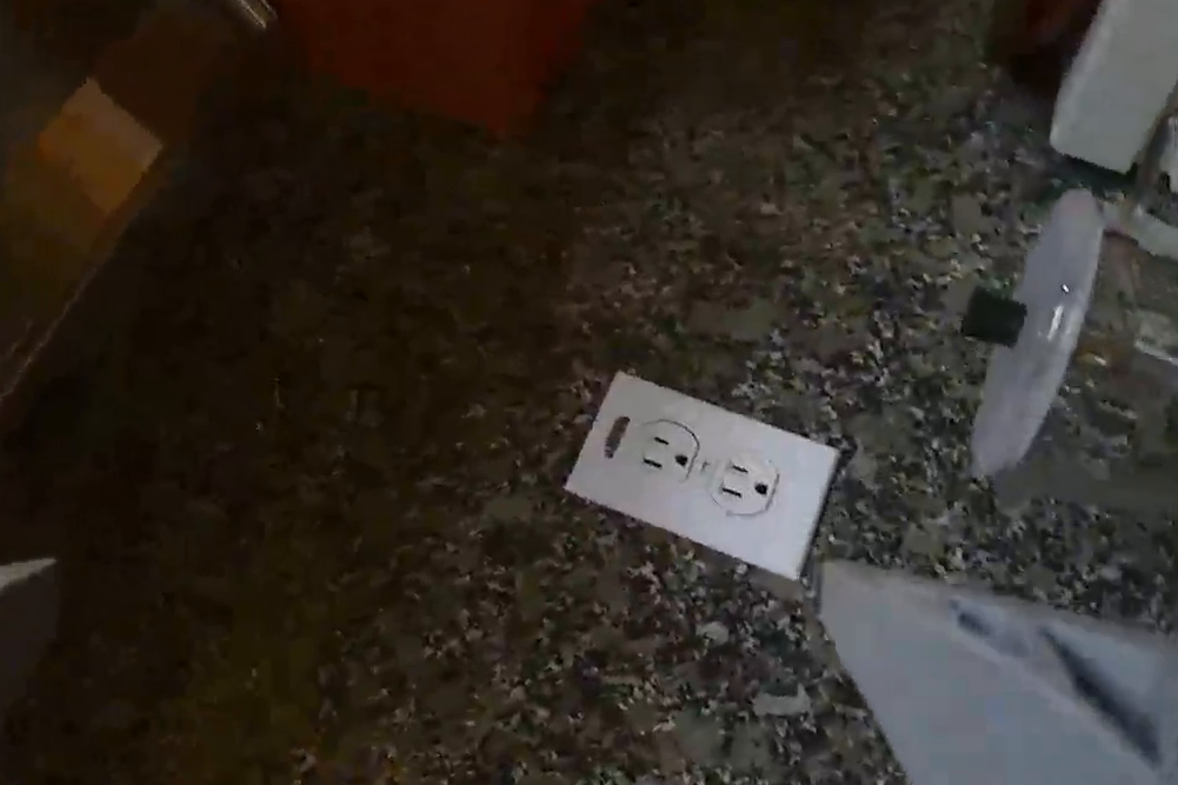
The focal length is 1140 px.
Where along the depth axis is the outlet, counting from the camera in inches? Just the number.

21.0

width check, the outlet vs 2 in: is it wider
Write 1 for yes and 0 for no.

1

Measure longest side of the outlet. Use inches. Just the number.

4.5

